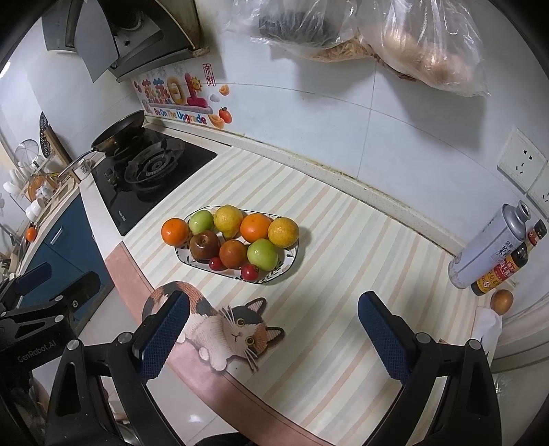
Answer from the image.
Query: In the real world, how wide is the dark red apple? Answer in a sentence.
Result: The width across the dark red apple works out to 0.063 m.
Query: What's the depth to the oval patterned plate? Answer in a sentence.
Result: Along the camera's viewing axis, the oval patterned plate is 0.398 m out.
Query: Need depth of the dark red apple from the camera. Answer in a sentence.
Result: In this image, the depth of the dark red apple is roughly 0.392 m.
